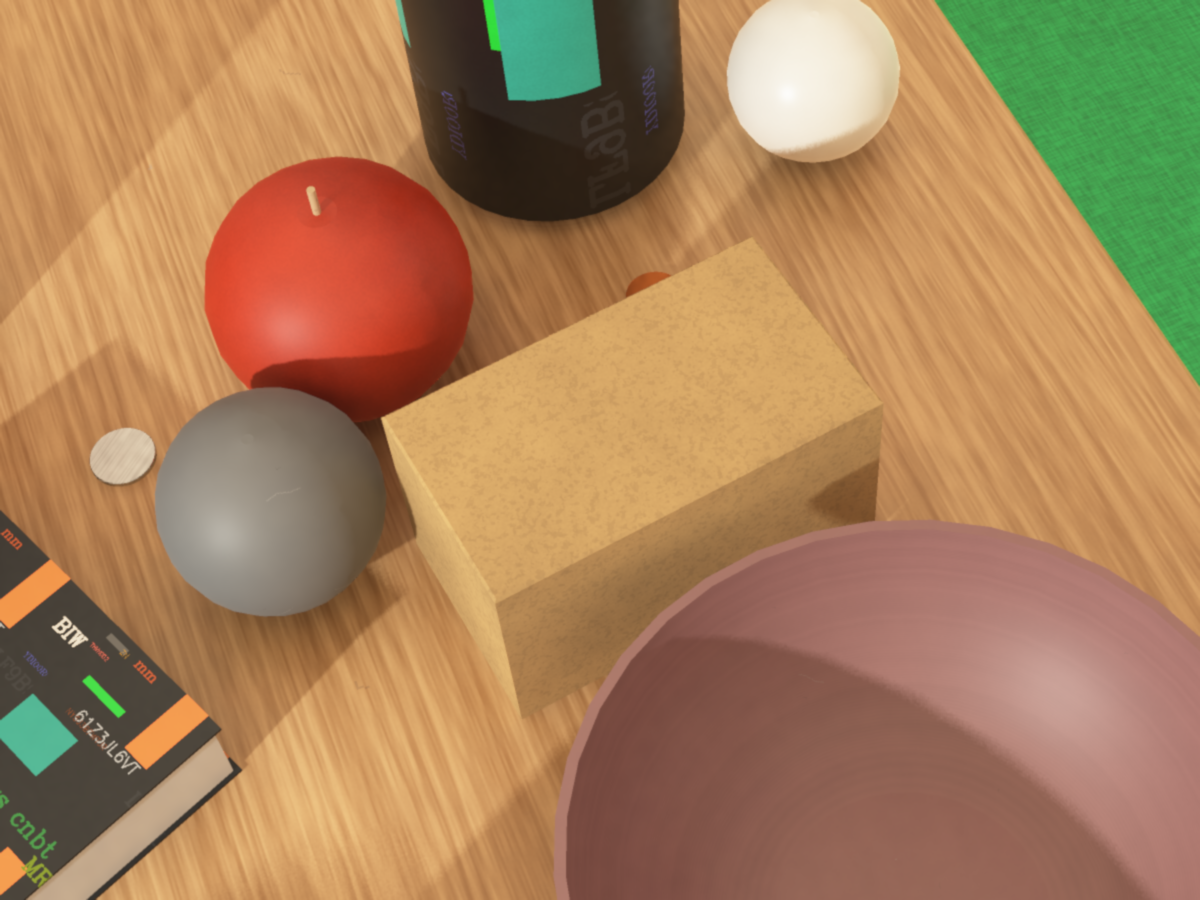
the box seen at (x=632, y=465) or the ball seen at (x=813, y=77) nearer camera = The box
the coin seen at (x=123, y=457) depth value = 66.9 cm
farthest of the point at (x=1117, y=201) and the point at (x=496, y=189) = The point at (x=1117, y=201)
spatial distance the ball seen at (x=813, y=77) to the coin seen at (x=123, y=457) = 24.9 cm
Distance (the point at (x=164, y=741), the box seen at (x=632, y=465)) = 15.0 cm
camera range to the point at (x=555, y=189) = 69.0 cm
